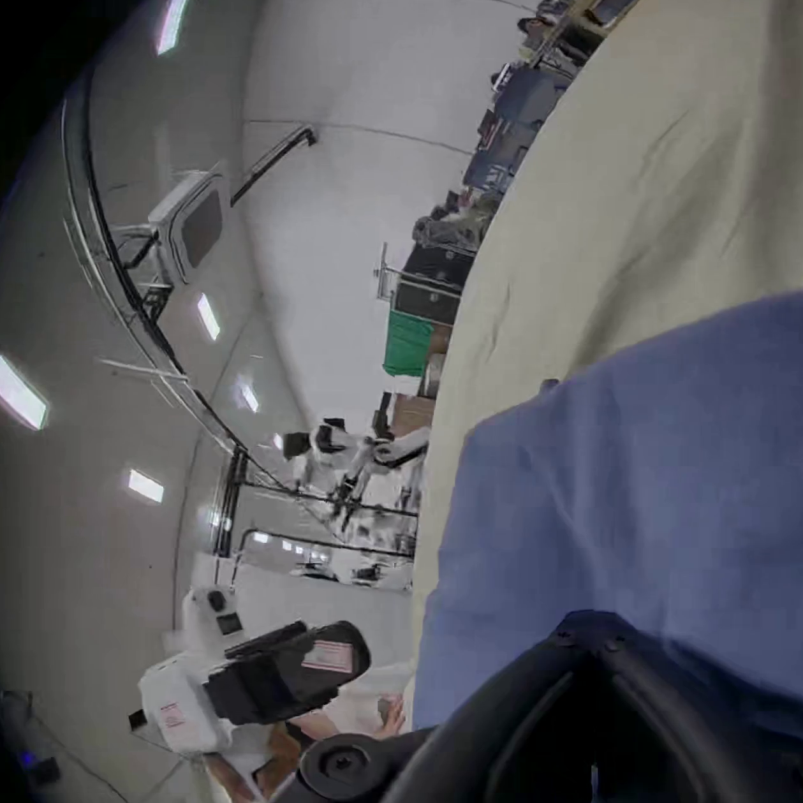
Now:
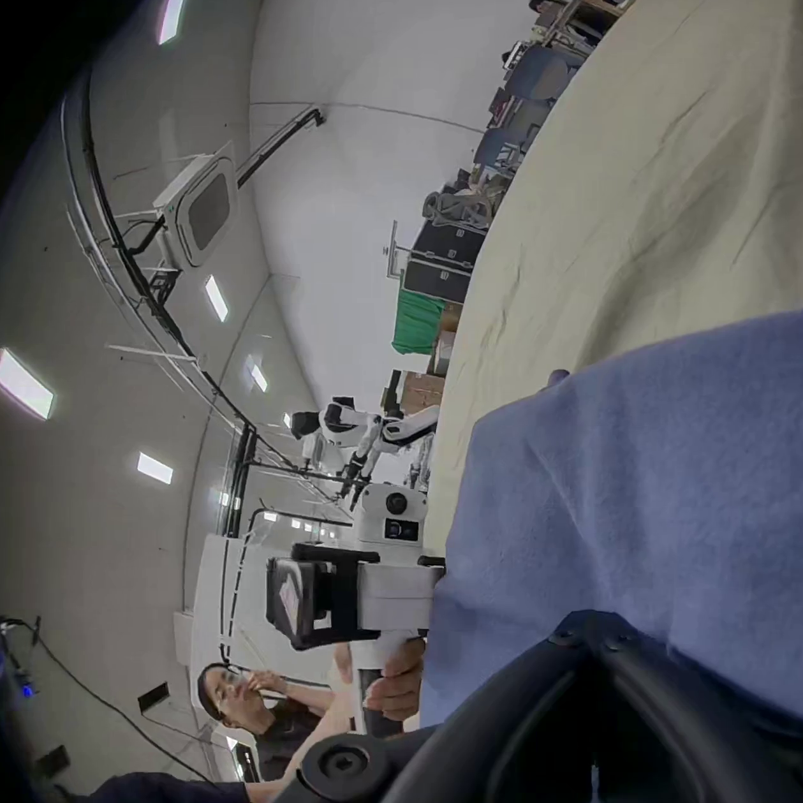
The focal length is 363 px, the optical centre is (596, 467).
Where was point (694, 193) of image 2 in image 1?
[677, 206]
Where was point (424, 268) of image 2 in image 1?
[414, 290]
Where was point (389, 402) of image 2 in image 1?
[379, 424]
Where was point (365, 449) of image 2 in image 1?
[356, 471]
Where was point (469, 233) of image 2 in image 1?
[458, 255]
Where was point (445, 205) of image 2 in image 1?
[433, 231]
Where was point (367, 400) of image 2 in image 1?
[357, 422]
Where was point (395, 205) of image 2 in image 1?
[386, 227]
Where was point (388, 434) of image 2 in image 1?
[378, 456]
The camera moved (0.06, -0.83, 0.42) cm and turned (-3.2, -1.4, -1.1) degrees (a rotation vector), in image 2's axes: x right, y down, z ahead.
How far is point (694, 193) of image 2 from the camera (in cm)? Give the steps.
Same point in image 1: (677, 206)
Lens distortion: too large to triangulate
Estimated depth ≈ 12.0 cm
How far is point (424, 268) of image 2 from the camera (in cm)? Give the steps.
Same point in image 1: (414, 290)
Lens distortion: too large to triangulate
Estimated depth ≈ 433.9 cm
